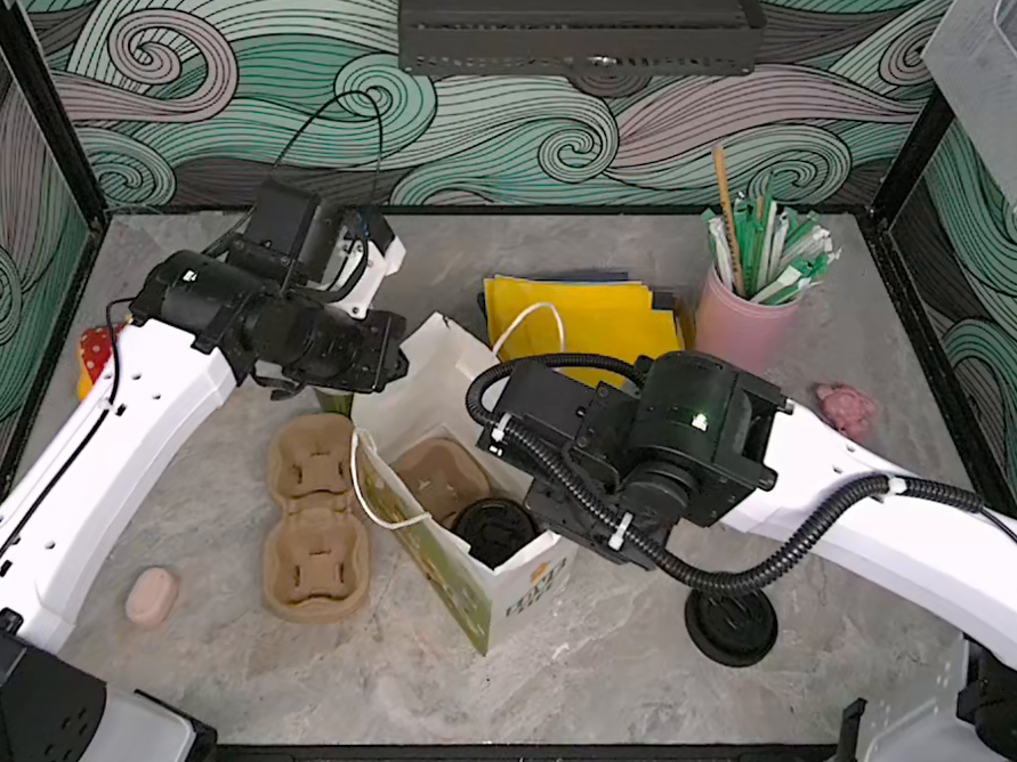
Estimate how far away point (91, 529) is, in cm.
44.3
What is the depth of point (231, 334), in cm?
50.3
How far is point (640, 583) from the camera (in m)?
0.883
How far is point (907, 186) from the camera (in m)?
1.206
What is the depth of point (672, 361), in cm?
45.8
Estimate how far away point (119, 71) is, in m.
1.105
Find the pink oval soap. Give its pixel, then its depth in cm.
(151, 594), 84.8 cm
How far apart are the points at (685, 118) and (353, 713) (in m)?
0.849
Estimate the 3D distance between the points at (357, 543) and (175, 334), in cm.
43.2
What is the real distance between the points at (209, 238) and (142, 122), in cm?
18.5
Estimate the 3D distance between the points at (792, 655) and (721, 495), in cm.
53.2
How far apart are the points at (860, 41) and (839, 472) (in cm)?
82.9
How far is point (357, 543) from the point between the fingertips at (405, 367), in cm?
22.0
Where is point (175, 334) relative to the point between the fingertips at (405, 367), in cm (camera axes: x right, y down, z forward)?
-12.3, -4.8, -25.8
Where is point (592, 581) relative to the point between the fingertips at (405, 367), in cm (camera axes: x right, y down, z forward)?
19.2, 24.2, 13.2
